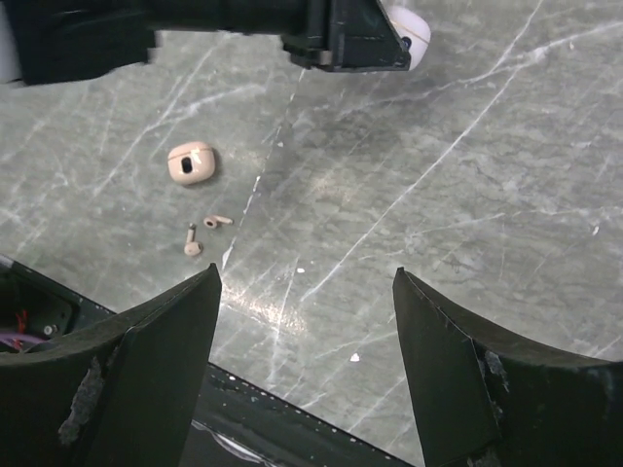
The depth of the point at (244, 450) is 40 centimetres.
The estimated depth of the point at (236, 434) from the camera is 41 centimetres.
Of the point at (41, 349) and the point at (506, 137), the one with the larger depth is the point at (506, 137).
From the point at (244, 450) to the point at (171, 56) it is 47 centimetres.
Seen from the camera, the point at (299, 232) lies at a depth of 42 centimetres.
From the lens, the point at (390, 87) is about 41 centimetres away.
